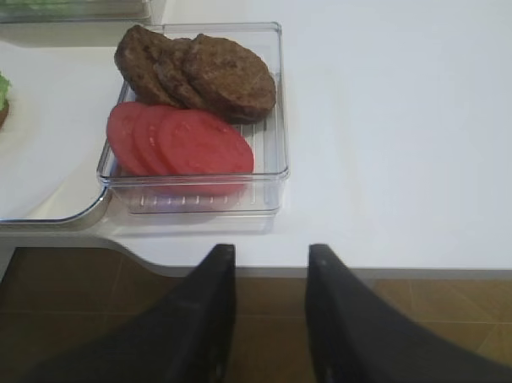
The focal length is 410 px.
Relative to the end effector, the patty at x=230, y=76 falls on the left.
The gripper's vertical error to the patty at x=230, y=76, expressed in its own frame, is 0.027 m up.
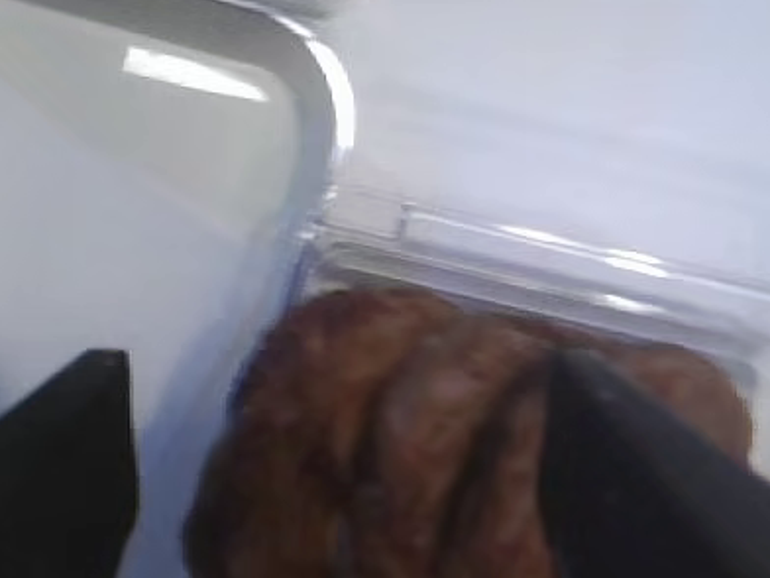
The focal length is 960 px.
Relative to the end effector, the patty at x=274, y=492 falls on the left.
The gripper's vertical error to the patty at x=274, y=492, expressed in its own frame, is 0.051 m down.
